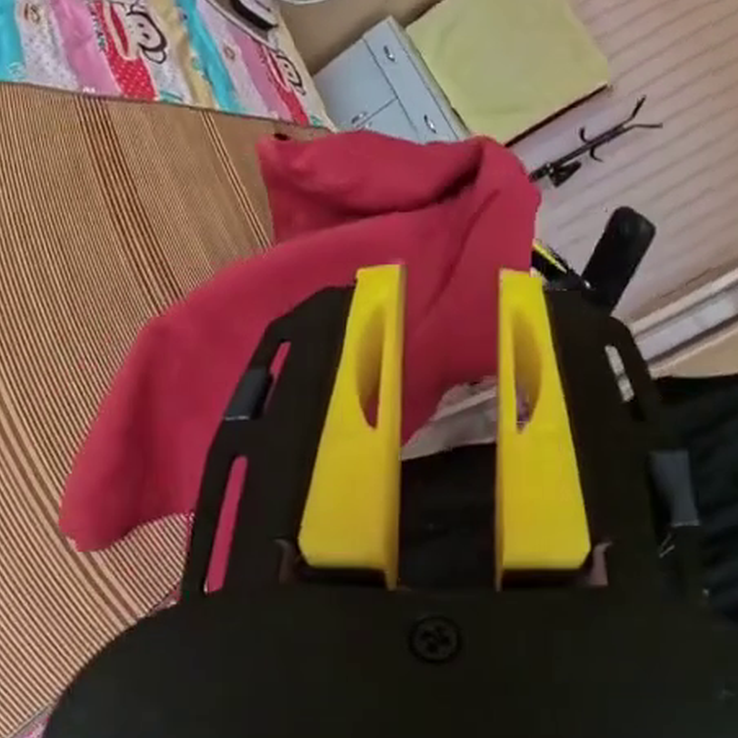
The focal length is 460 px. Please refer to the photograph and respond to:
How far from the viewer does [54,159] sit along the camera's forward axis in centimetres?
60.2

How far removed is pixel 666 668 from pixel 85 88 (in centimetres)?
103.1

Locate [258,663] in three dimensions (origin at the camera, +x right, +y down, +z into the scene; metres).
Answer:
(-0.015, 0.038, 0.053)

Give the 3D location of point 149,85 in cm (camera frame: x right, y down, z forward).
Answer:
(-51.4, -58.3, 84.0)

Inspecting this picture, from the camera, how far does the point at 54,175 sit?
0.60 metres

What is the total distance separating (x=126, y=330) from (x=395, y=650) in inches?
27.38

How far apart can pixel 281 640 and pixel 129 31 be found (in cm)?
125.0

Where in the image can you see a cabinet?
(379, 77)

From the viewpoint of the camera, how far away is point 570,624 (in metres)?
0.05

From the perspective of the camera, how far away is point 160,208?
767 millimetres

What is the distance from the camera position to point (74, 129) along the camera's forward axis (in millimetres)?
648

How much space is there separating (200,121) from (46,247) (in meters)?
0.54

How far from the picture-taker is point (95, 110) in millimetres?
695

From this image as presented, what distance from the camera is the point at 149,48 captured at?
87.6cm

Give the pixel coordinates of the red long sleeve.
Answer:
[387,216]

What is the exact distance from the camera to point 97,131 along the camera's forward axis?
0.69 metres
